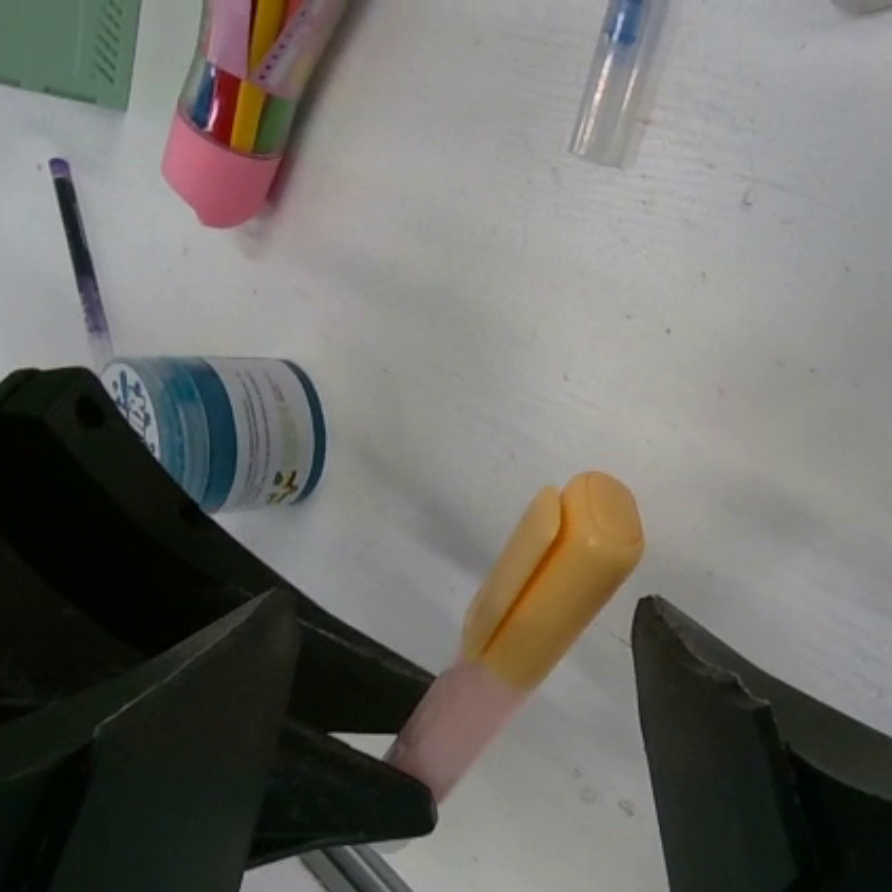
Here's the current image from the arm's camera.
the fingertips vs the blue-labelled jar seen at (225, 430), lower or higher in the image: Lower
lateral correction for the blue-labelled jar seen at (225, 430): Left
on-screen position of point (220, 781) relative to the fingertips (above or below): Below
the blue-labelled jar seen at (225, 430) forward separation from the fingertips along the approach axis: 6 in
